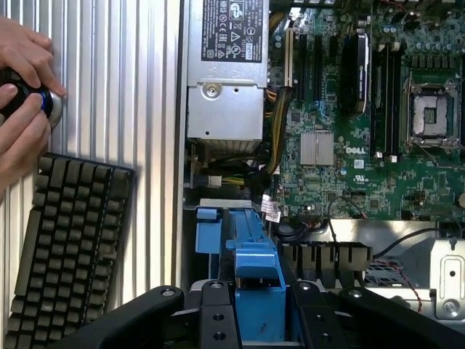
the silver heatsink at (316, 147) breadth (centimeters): 4
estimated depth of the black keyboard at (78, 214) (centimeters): 37
